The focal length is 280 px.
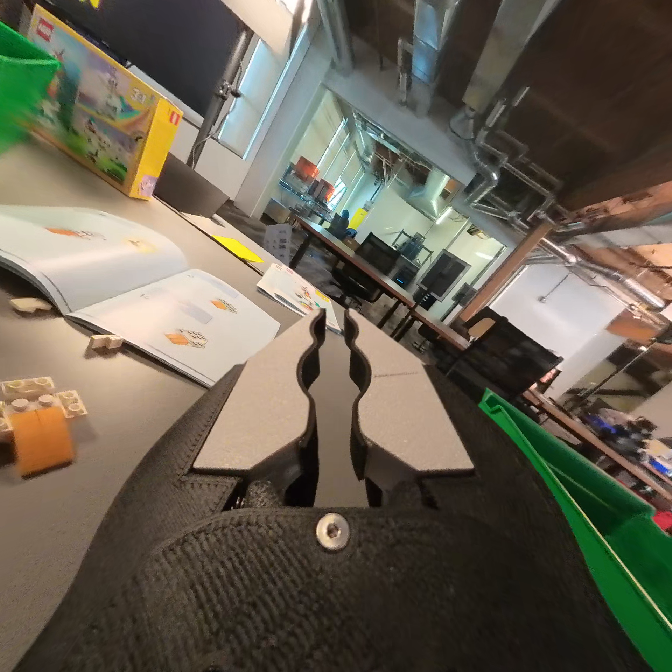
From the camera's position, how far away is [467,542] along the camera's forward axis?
49 mm

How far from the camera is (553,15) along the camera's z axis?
2.57 m

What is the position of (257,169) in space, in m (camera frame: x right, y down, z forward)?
(-1.366, -2.900, 4.903)

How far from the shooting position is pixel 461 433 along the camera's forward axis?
2.85 inches

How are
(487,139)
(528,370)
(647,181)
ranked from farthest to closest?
(487,139) → (647,181) → (528,370)

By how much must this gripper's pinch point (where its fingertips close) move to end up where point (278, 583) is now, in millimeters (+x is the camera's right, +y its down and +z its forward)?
(-9, 52, -109)

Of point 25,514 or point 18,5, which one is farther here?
point 18,5

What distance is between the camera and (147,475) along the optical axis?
6.3 centimetres

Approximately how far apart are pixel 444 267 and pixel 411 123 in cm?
367.5

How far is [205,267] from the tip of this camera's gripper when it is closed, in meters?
0.29

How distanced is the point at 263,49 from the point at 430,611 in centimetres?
552.6

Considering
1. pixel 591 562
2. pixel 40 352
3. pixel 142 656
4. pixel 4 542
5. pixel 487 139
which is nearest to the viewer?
pixel 142 656

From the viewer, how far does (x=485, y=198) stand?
499.3 cm

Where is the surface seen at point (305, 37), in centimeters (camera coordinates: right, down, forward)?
(-45.7, -445.6, 420.6)

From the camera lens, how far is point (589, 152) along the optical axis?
11.537 ft

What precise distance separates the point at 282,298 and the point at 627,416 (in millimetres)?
5312

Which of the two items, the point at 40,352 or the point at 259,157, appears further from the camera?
the point at 259,157

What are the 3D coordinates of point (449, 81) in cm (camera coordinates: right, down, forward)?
(151.6, -340.5, 377.6)

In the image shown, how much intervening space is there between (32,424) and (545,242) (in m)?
5.83

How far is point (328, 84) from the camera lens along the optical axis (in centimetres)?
448.0

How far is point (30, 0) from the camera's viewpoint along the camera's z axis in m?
1.07

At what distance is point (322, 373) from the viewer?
12.96 inches

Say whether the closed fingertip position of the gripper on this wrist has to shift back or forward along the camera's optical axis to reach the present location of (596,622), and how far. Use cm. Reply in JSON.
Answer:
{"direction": "back", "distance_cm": 11.0}

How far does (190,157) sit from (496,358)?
1.92 meters

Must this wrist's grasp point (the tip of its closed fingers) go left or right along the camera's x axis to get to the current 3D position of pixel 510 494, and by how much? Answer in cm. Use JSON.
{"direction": "right", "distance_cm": 3.7}

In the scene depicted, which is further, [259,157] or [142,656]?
[259,157]

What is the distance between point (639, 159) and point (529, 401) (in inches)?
117.14
